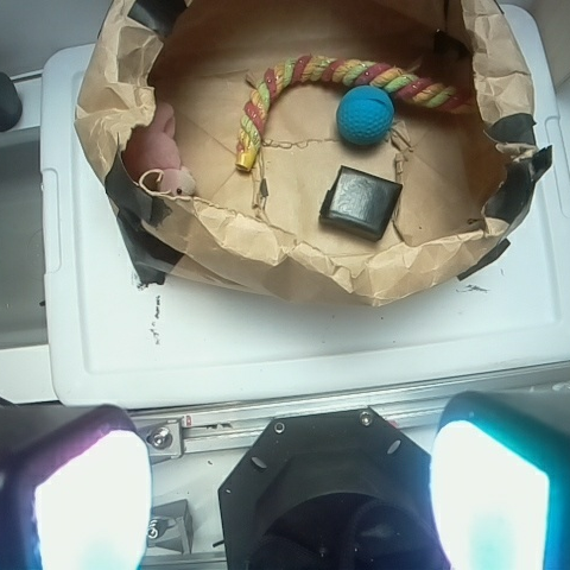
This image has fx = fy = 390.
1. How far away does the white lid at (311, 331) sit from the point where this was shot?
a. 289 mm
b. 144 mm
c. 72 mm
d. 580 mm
a. 289 mm
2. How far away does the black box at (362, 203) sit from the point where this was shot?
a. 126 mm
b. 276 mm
b. 276 mm
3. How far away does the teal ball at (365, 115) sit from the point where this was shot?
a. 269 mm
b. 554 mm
a. 269 mm
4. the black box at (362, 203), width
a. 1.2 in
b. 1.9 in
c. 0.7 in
b. 1.9 in
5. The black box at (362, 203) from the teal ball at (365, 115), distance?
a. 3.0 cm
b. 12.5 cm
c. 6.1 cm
c. 6.1 cm
